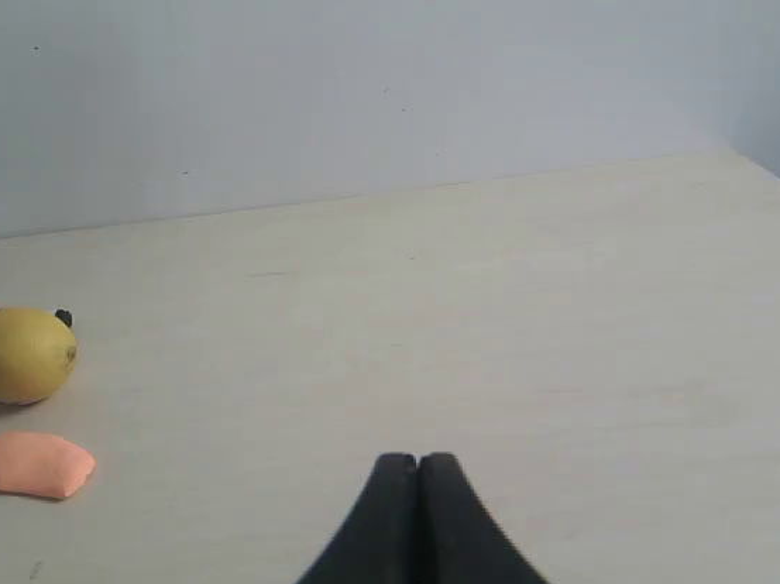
**Are my fingertips within 53cm of the yellow lemon at pixel (20, 351)?**
yes

